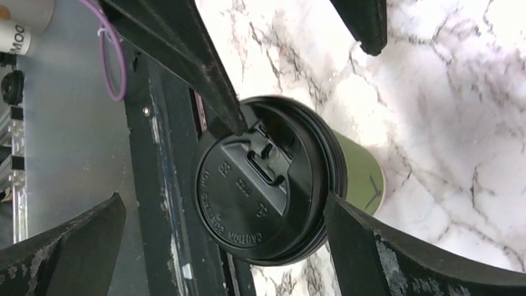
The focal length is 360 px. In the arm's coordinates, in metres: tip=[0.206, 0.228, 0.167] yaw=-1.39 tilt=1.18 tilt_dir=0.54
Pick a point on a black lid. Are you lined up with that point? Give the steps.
Black lid: at (265, 181)
Where the gripper would land, going straight down: (264, 208)
Offset right in the image ≈ 0.001 m
Offset up in the image ≈ 0.013 m
Image right, in the arm's axes = (cos(yaw), sin(yaw)) = (cos(-1.39), sin(-1.39)) = (0.180, -0.984)
Image up, in the arm's axes = (-sin(yaw), cos(yaw)) = (0.984, 0.180)
Move = offset right * image right + offset up * image up = 0.001 * (0.180, -0.984) + 0.013 * (0.984, 0.180) = (0.013, 0.001) m
Goal = tip + move = (0.206, 0.228) + (0.013, 0.001) = (0.219, 0.229) m
Distance to move = sqrt(0.013^2 + 0.001^2) = 0.013 m
Lined up (within 0.02 m)? 0.013 < 0.02, so yes
